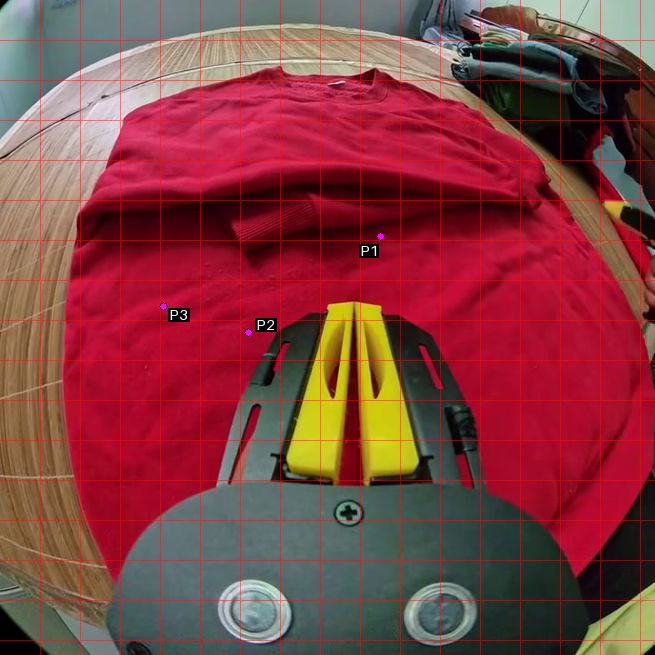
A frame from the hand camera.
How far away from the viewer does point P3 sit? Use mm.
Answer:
~167 mm
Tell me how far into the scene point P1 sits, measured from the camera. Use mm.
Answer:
~218 mm
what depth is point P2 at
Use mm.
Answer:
~170 mm
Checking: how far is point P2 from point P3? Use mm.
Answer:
~69 mm
